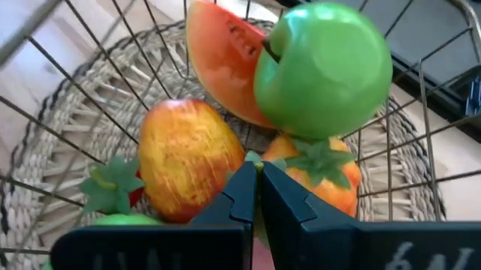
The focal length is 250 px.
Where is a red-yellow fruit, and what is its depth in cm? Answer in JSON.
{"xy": [188, 157], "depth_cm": 13.8}
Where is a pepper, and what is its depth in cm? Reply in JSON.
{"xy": [316, 180], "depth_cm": 14.2}
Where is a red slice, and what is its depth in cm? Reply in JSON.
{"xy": [222, 55], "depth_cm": 17.9}
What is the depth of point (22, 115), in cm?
22.8
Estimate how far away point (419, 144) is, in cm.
24.3
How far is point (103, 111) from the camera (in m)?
0.225
